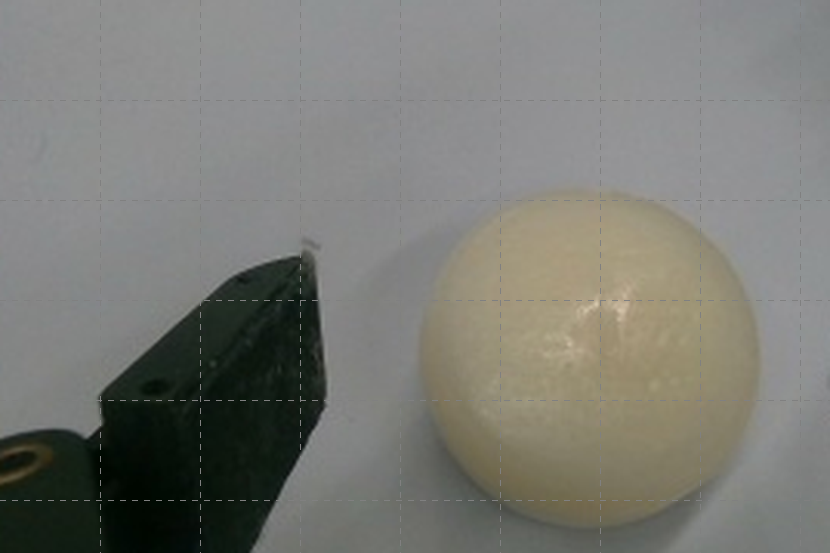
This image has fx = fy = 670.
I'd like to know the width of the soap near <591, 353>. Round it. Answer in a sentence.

Measured across, the soap near <591, 353> comes to 7cm.

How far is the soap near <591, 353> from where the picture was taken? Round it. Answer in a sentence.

Relative to the camera, the soap near <591, 353> sits at a depth of 12cm.

